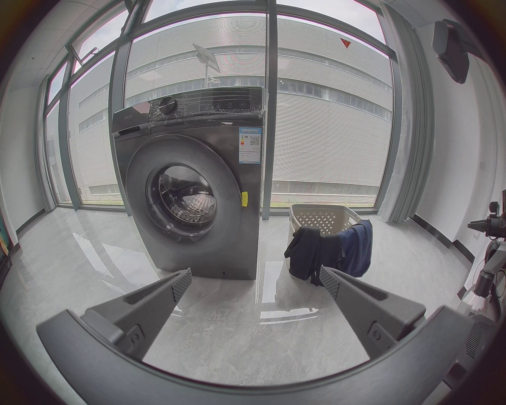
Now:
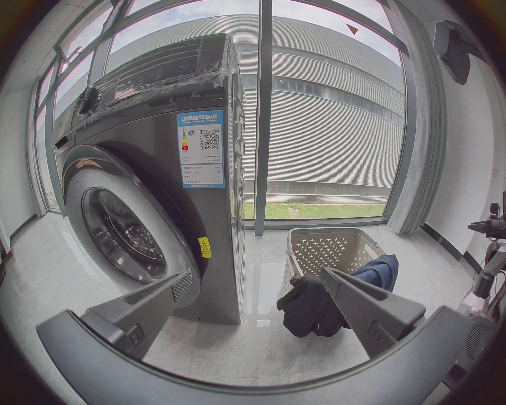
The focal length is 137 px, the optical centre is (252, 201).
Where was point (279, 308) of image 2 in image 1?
[286, 255]
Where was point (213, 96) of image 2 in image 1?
[257, 121]
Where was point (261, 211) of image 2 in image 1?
[267, 201]
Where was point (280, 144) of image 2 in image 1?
[283, 144]
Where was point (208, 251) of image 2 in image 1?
[246, 202]
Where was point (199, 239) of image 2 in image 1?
[242, 193]
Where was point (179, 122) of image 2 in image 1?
[240, 131]
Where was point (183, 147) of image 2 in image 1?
[241, 143]
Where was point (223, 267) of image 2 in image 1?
[253, 214]
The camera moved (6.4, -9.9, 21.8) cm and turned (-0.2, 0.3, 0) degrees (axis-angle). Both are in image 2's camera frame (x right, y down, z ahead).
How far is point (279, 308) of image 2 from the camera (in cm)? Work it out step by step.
Match in image 1: (286, 255)
Lens distortion: too large to triangulate
Depth by eye ≈ 36.8 cm
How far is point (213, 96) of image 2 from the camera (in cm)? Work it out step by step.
Match in image 1: (257, 121)
Lens distortion: too large to triangulate
Depth by eye ≈ 14.8 cm
